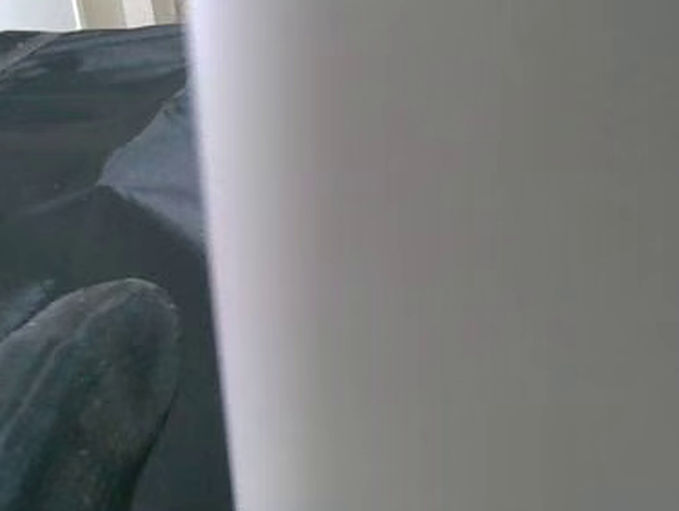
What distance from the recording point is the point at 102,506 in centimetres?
7.2

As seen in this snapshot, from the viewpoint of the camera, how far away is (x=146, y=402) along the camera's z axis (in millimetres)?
84

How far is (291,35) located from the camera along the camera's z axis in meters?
0.054

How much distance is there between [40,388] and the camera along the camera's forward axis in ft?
0.220
